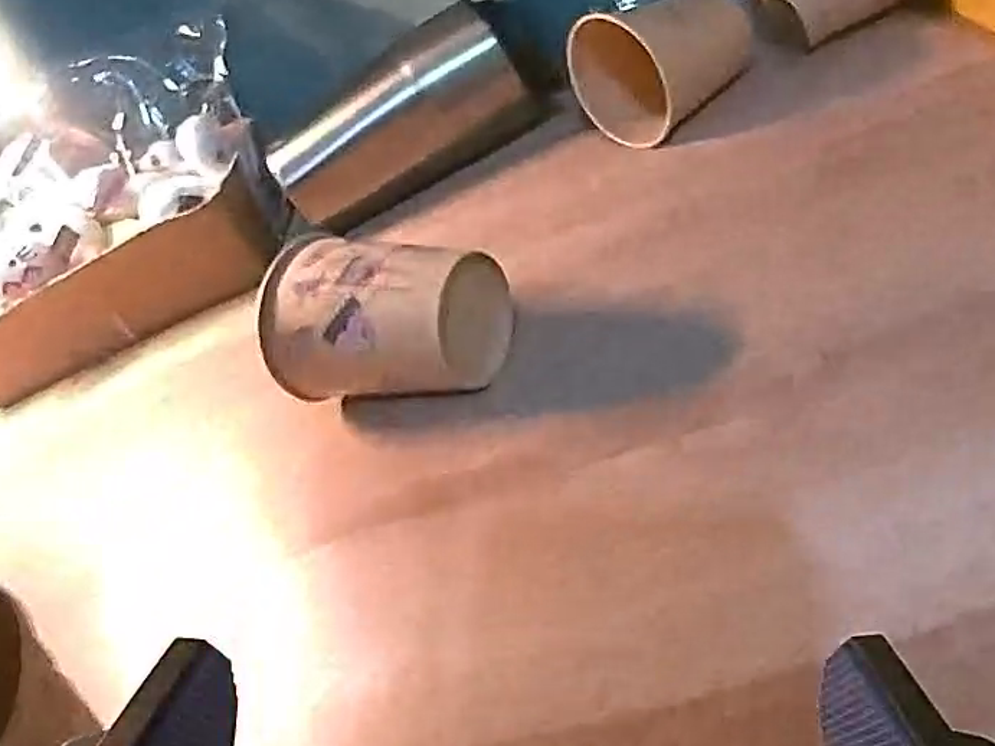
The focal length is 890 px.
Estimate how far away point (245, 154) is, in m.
0.539
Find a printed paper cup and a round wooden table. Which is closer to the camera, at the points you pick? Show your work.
Printed paper cup: at (383, 320), depth ≈ 32.4 cm
Round wooden table: at (830, 543), depth ≈ 22.8 cm
Depths: 22.8 < 32.4
Closer to the camera: round wooden table
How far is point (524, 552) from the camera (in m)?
0.274
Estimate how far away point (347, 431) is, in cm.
36.6
